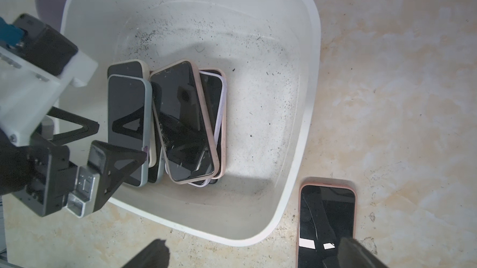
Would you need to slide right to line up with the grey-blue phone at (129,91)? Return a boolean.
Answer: false
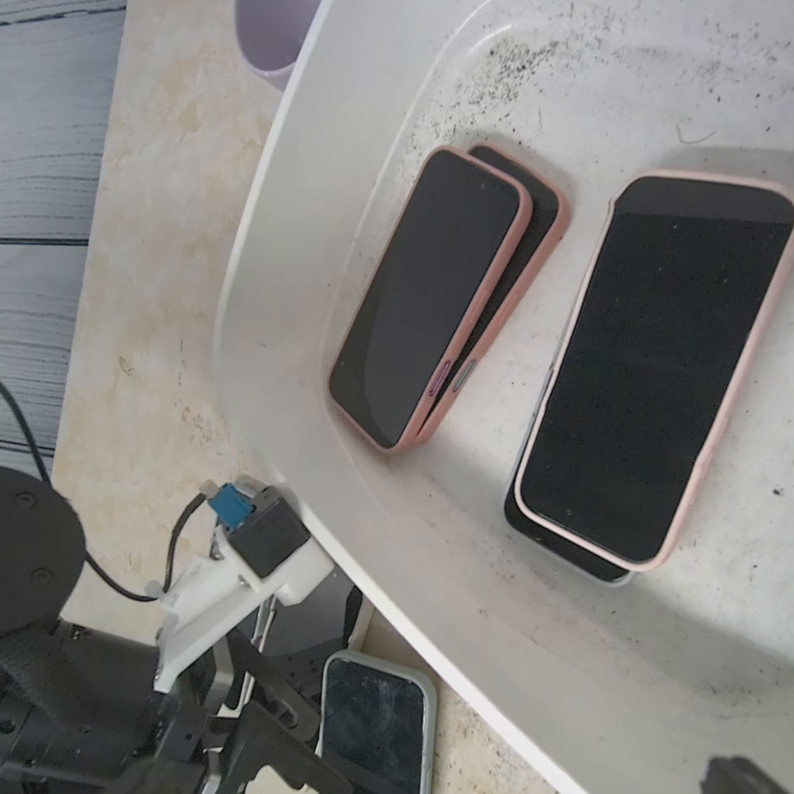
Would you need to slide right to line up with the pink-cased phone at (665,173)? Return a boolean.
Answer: true
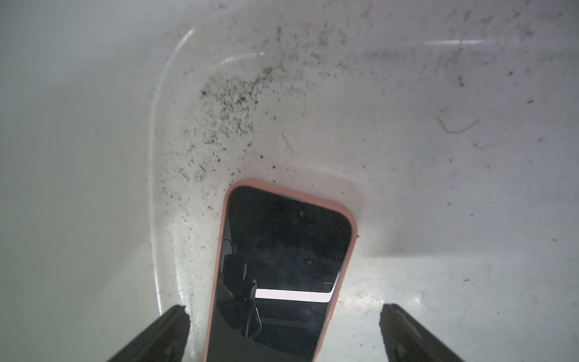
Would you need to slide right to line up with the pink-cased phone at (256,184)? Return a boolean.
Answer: false
